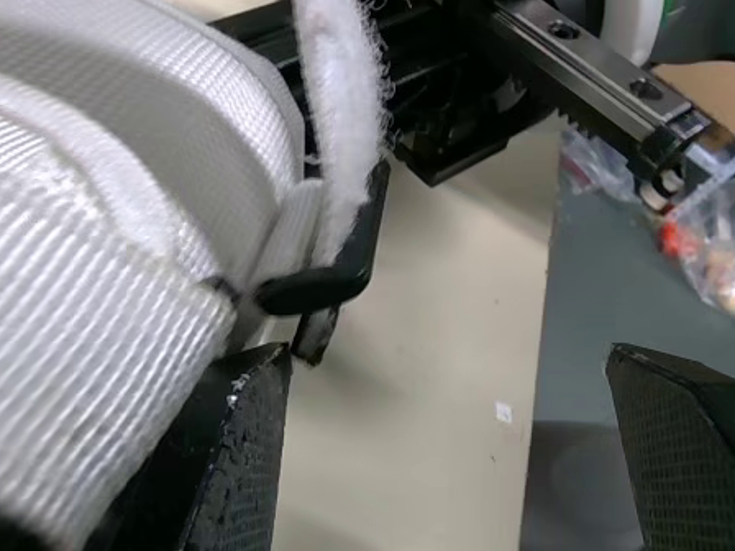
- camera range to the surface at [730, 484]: 0.064 meters
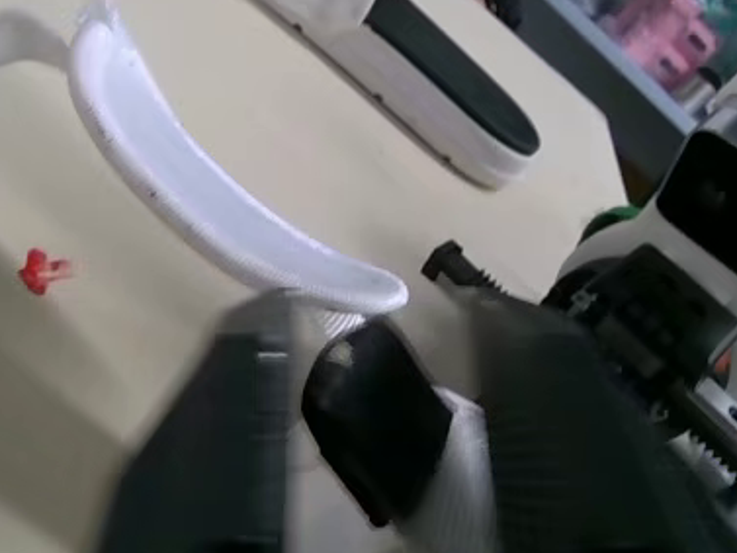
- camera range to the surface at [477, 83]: 0.416 meters
